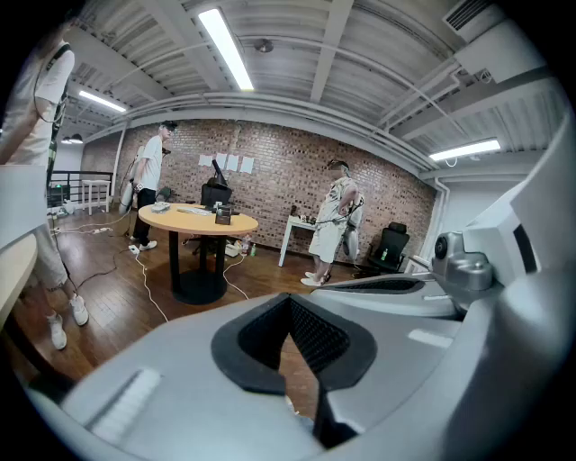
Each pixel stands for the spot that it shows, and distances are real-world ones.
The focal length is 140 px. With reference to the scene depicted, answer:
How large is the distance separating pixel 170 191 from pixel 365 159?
4.168 meters

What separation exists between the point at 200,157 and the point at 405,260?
5276mm

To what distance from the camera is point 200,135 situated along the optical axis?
224.0 cm

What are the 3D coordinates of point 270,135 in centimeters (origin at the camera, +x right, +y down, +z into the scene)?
(-32.0, -175.5, 227.7)

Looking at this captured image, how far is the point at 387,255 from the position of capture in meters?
2.215

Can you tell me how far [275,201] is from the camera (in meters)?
2.508

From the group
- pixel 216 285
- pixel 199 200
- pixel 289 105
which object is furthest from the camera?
pixel 199 200

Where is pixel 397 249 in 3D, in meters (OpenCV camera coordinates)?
(2.033, 0.407, 2.096)

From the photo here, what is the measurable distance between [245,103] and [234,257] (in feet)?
8.867

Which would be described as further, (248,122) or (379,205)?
(379,205)

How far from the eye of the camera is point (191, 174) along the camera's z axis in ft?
7.879

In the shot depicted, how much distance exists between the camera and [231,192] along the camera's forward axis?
7.480ft

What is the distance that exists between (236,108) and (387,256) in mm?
4179

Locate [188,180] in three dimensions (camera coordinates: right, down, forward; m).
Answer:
(-2.093, -1.007, 2.425)

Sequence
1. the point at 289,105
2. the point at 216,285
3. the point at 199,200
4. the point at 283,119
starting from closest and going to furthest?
the point at 216,285 < the point at 289,105 < the point at 283,119 < the point at 199,200

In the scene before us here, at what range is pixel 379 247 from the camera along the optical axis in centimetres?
237.3

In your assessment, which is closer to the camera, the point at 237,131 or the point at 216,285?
the point at 216,285

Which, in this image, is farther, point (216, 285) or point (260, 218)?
point (260, 218)

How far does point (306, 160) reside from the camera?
2365 mm

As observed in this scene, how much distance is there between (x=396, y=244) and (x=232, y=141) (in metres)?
3.686

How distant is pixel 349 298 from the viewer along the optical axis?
75mm

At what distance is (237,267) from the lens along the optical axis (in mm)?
1778

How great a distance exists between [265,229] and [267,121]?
2.125 m
